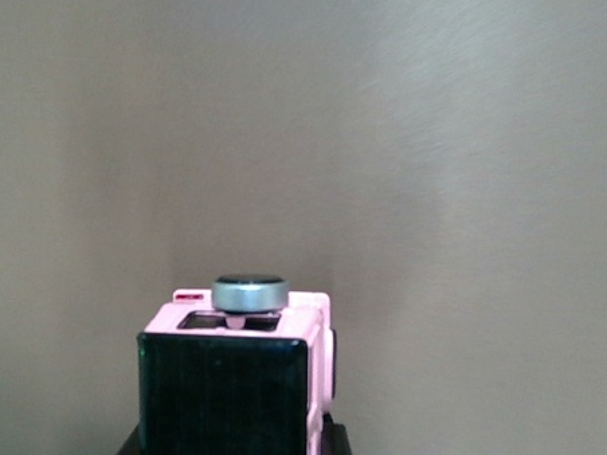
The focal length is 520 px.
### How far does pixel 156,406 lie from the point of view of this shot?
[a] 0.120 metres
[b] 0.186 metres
a

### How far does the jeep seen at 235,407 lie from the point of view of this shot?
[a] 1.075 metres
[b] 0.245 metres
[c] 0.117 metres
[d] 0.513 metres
c

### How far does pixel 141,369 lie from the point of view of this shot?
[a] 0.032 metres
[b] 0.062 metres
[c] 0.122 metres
c

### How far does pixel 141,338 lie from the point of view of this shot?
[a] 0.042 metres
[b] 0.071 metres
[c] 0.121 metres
c

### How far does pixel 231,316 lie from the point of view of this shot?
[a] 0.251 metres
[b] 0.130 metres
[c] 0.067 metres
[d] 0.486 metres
b

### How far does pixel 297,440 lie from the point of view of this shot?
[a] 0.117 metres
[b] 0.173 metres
a

